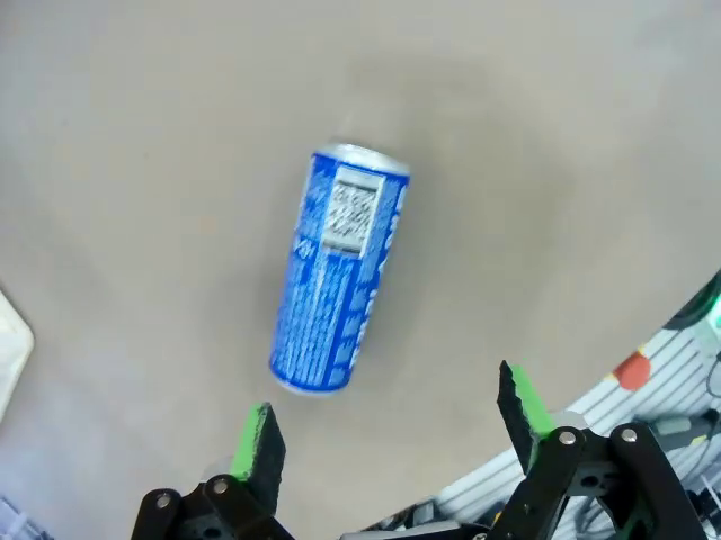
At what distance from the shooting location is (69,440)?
0.322 meters

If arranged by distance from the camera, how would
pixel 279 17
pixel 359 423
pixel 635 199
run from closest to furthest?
pixel 279 17 < pixel 635 199 < pixel 359 423

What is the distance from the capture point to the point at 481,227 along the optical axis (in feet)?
0.807

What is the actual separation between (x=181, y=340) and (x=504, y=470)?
440mm

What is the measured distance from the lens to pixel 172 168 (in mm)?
234

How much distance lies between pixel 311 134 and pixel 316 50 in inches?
2.06

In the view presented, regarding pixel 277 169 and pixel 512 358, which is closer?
pixel 277 169

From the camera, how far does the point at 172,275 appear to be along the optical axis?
10.20 inches

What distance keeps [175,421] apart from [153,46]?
28.6 cm

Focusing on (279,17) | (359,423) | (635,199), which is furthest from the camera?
(359,423)

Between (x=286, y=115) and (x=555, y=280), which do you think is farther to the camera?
(x=555, y=280)

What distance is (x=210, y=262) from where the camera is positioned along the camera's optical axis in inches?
10.08

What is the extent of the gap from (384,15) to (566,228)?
0.579ft

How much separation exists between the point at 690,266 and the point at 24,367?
599 millimetres

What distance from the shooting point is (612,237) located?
0.245m

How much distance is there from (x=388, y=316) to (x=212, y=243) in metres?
0.125

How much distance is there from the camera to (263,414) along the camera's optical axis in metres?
0.128

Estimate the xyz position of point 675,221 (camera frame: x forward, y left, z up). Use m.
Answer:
(0.238, -0.227, 0.051)

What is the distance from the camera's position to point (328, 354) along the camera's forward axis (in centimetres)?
22.1

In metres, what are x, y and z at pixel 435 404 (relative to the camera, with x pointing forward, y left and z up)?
(0.290, -0.049, -0.085)

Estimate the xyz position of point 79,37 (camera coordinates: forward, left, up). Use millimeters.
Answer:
(197, 208, 182)

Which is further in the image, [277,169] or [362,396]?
[362,396]

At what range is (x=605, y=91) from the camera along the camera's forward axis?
0.696 ft
